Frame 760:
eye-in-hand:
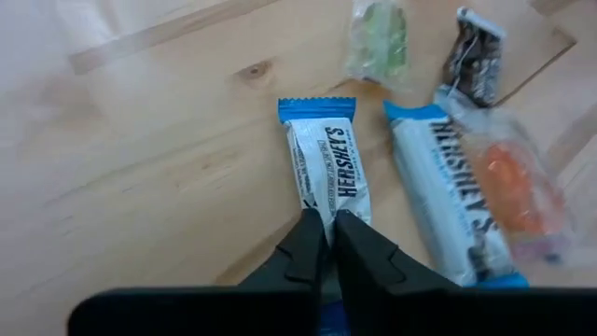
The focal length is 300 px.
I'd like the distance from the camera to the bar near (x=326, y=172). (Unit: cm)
11.1 cm or so.
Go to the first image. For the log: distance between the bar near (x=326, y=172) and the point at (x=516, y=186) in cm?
I'd say 9.4 cm.
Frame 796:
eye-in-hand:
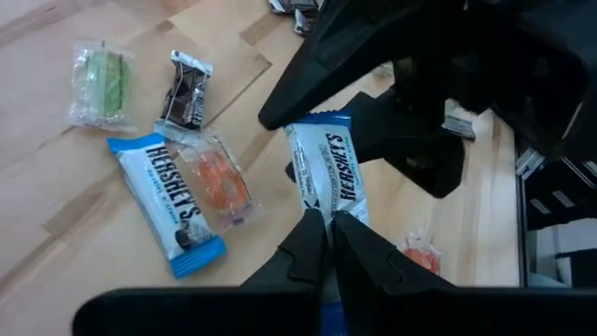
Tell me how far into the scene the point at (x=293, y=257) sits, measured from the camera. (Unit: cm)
7.0 cm.
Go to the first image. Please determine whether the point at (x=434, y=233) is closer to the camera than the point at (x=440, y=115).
Yes.
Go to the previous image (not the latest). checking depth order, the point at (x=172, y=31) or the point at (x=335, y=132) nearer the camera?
The point at (x=335, y=132) is nearer the lens.
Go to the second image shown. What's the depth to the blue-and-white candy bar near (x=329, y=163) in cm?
About 11.4 cm from the camera.
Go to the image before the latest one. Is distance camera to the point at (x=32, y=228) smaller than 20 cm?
Yes.
